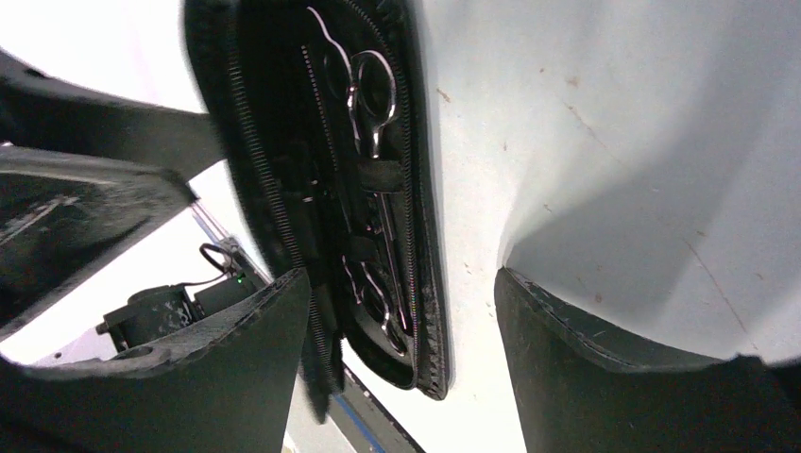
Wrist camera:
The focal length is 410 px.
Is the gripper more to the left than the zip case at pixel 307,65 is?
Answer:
No.
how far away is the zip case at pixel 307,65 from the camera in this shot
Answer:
Around 17.9 centimetres.
